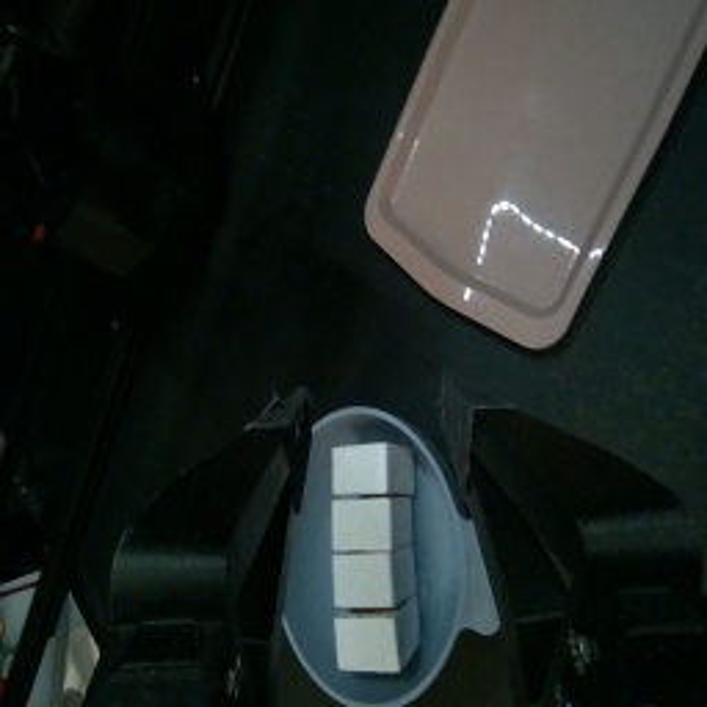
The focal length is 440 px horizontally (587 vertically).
Operator: Locate a small pale blue bowl with one point.
Robot: x=313, y=595
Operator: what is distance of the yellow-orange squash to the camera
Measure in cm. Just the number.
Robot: Not in frame
